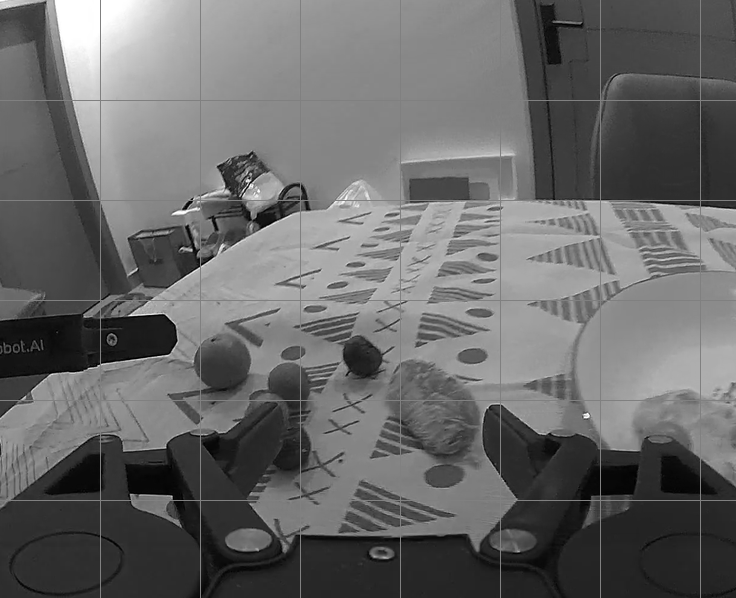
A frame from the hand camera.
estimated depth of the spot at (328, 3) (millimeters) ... 1514
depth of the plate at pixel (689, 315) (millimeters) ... 221
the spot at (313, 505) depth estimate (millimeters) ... 193
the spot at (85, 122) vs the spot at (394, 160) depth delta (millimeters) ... 350
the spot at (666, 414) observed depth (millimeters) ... 166
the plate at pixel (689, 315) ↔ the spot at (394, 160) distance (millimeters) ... 1644
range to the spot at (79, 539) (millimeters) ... 49
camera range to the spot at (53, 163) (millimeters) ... 2074
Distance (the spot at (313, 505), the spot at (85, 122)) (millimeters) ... 2763
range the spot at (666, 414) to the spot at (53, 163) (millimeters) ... 2871
